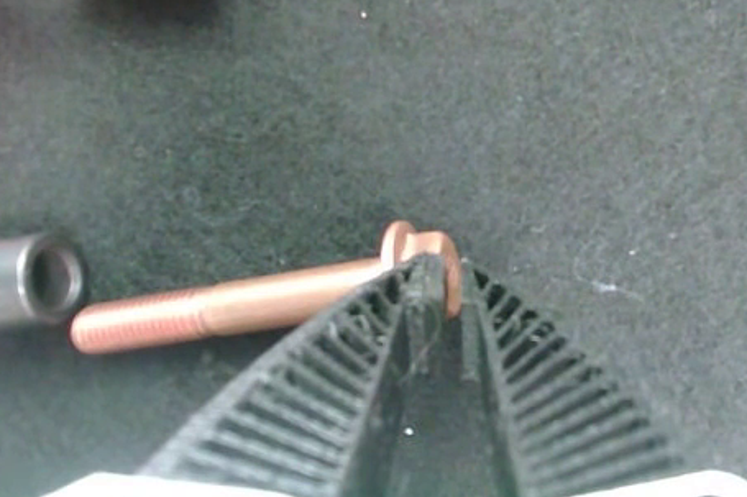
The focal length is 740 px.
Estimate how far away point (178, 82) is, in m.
0.159
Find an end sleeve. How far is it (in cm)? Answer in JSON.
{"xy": [15, 278], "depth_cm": 14.2}
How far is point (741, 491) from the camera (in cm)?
7.8
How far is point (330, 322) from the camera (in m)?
0.109
